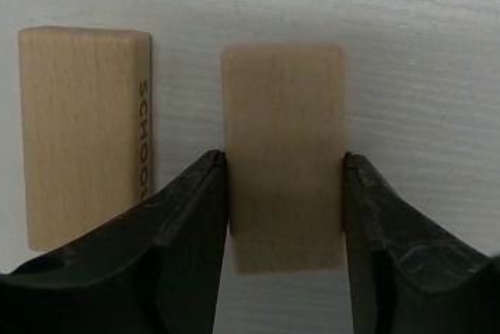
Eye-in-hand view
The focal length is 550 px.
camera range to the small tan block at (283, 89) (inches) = 5.3
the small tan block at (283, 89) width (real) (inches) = 1.2
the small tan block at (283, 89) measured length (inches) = 2.4
